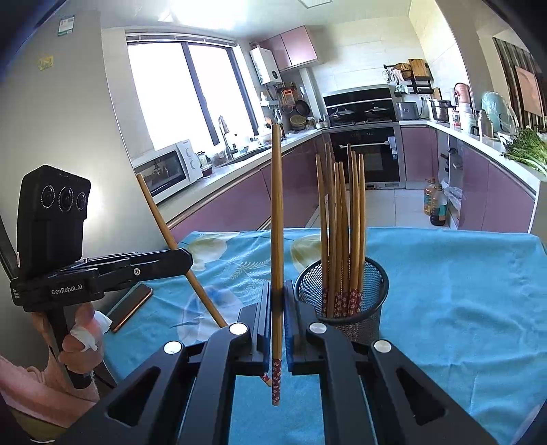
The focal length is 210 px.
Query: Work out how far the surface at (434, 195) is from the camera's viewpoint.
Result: ~1.33 metres.
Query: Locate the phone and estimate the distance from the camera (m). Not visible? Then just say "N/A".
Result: (132, 308), 0.37 metres
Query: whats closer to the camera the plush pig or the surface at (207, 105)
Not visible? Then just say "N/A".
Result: N/A
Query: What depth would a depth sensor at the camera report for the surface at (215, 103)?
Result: ~1.76 metres.
